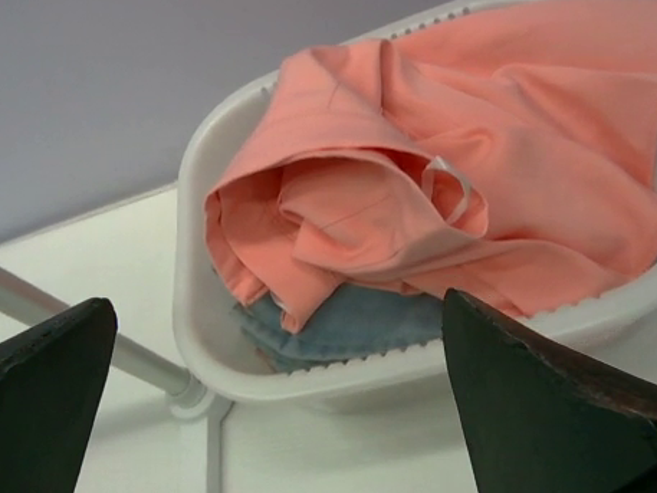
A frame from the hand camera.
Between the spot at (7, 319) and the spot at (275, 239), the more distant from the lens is the spot at (7, 319).
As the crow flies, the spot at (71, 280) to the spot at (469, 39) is 51.7 cm.
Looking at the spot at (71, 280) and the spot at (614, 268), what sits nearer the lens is the spot at (614, 268).
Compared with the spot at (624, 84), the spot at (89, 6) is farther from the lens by 15.1 cm.
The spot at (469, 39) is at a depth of 39.4 cm.
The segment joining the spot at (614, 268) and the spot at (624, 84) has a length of 11.1 cm.
